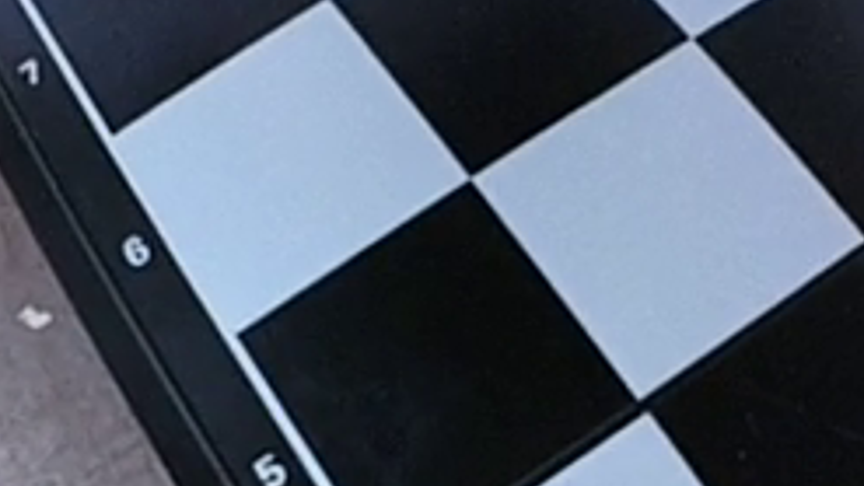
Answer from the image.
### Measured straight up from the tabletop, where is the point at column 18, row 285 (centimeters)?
approximately 0.0 cm

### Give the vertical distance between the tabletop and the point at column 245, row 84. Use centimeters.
approximately 1.6 cm

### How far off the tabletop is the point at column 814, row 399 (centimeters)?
approximately 1.6 cm

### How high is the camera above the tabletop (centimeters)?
approximately 13.6 cm

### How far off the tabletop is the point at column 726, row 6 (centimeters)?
approximately 1.6 cm

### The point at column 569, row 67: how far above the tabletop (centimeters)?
approximately 1.6 cm

